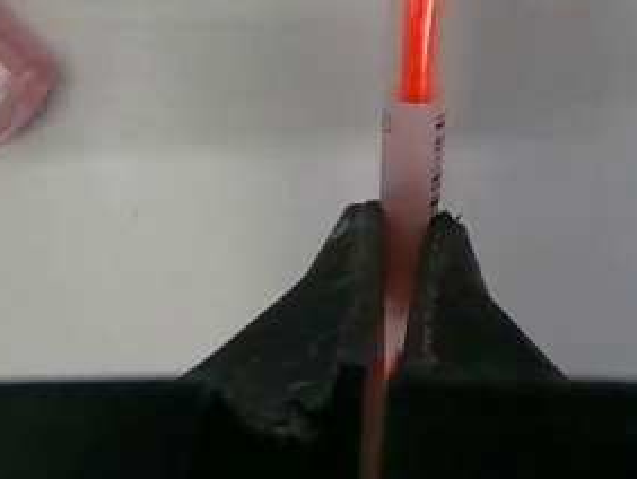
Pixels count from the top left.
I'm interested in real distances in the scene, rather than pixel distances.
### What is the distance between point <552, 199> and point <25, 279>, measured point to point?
Roughly 11.1 centimetres in a straight line.

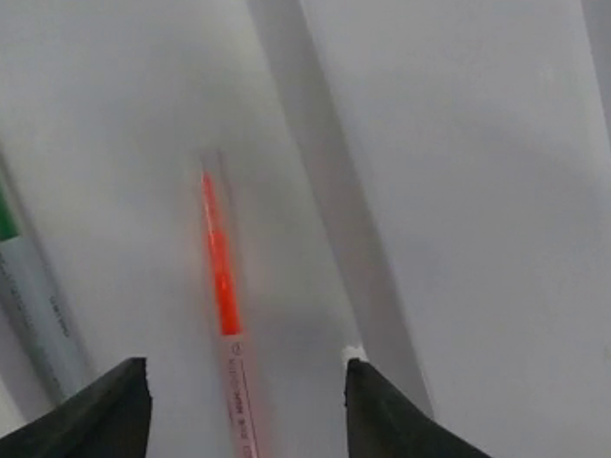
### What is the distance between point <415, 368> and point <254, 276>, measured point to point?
Roughly 6.3 centimetres in a straight line.

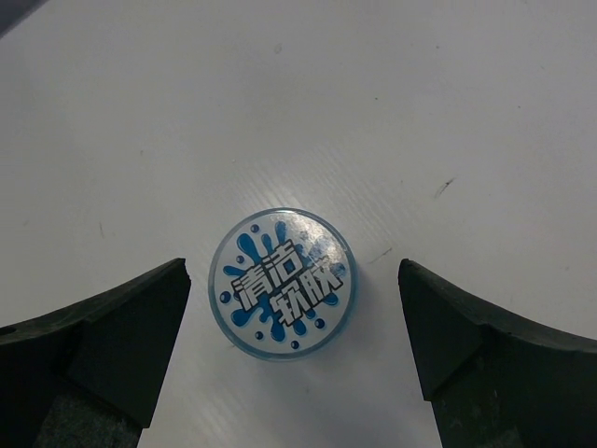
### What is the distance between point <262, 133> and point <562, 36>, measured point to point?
Roughly 19.8 centimetres in a straight line.

